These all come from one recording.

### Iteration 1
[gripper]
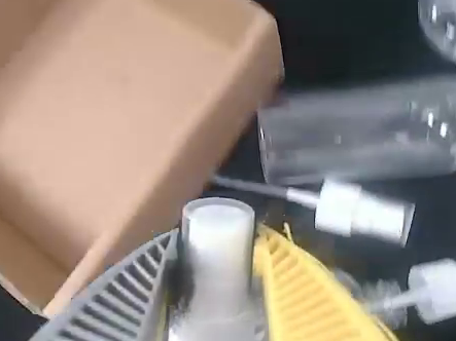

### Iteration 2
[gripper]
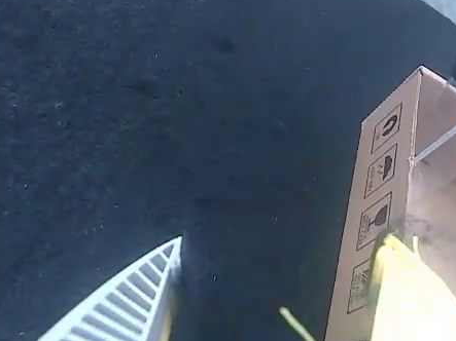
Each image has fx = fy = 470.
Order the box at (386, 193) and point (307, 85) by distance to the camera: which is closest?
box at (386, 193)
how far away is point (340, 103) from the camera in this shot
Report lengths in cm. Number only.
29.5
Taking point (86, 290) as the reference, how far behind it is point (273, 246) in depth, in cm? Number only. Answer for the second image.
4.2
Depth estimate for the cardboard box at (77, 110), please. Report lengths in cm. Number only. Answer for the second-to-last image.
29.7
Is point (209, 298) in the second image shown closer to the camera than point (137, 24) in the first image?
Yes.
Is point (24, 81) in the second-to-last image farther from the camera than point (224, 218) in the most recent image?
Yes.
